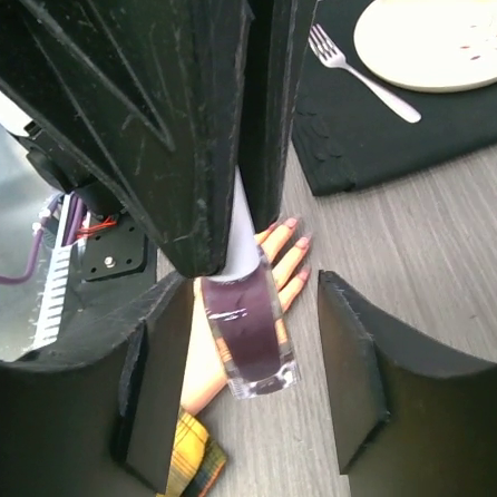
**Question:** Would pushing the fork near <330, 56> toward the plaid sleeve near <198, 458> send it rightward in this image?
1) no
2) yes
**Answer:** 1

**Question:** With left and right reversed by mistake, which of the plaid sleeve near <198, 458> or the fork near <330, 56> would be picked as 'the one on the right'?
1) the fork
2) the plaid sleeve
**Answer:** 2

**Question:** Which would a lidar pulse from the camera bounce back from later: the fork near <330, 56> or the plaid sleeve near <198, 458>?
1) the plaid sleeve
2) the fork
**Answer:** 2

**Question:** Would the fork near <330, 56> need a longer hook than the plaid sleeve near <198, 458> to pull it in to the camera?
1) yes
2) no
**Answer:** 1

